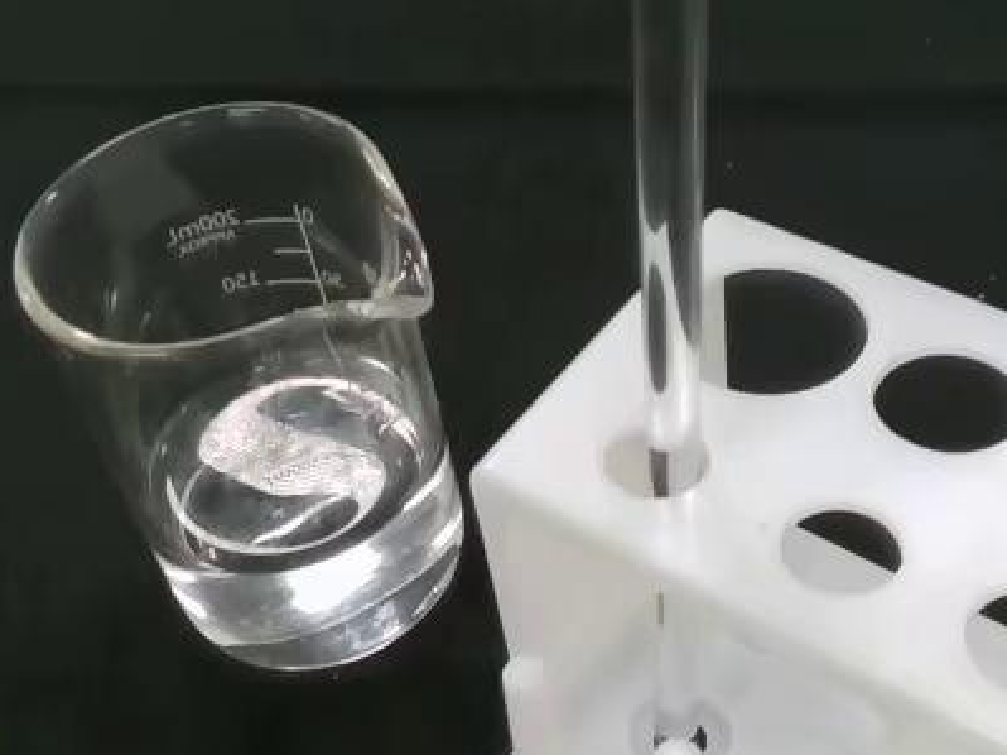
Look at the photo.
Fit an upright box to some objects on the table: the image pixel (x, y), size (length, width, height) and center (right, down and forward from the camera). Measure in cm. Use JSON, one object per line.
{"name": "glass beaker", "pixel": [233, 299], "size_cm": [6.6, 6.4, 9.9], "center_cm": [-4.5, 0.6, 30.3]}

